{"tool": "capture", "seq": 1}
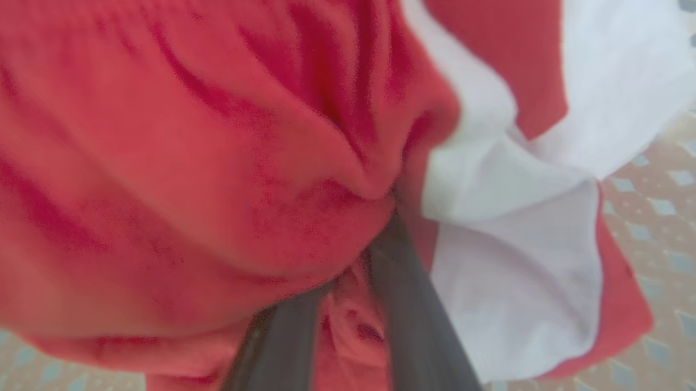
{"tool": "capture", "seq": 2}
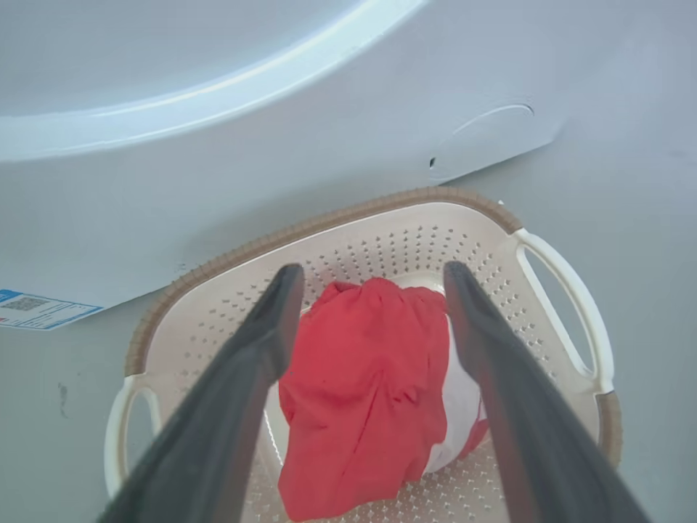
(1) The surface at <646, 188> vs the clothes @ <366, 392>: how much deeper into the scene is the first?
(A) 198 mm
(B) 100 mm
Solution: B
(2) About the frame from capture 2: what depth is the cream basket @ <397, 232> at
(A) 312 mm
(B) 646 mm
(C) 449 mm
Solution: A
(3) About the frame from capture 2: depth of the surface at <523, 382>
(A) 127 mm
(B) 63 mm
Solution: B
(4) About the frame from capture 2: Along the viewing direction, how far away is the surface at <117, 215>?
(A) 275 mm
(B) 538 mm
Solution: A
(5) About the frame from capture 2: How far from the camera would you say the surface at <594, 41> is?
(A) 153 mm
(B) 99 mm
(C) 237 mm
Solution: C
